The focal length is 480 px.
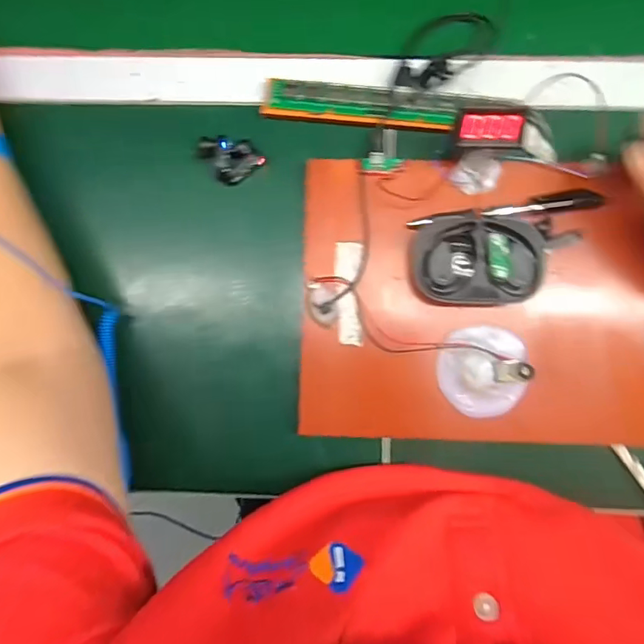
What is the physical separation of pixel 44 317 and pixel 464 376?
0.278m

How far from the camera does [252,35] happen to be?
48.4cm

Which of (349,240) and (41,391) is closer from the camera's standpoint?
(41,391)

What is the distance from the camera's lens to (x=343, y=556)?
0.900 feet

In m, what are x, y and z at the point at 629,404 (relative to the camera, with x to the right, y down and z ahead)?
(0.215, 0.054, 0.342)

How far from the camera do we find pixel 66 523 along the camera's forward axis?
244 mm

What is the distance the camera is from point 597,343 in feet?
1.146

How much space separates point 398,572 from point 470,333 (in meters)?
0.153

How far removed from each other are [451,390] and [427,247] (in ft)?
0.327

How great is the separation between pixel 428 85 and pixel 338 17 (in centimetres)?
20.5

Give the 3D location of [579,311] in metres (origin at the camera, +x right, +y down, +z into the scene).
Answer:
(0.191, -0.011, 0.352)

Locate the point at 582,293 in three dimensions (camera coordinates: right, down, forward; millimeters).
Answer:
(193, -23, 348)

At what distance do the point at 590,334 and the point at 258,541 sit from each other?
0.860 ft

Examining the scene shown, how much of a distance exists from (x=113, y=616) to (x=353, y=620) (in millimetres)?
105

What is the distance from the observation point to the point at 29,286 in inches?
12.53

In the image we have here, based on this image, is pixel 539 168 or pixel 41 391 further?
pixel 539 168

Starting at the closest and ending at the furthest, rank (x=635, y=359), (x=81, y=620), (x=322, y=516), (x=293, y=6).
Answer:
1. (x=81, y=620)
2. (x=322, y=516)
3. (x=635, y=359)
4. (x=293, y=6)

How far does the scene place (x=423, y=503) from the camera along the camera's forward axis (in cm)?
31.3

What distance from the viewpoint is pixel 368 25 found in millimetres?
475

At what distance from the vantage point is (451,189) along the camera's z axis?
0.343 m

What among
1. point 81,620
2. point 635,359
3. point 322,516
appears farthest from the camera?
point 635,359

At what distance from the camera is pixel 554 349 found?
36.7cm

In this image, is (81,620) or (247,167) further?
(247,167)
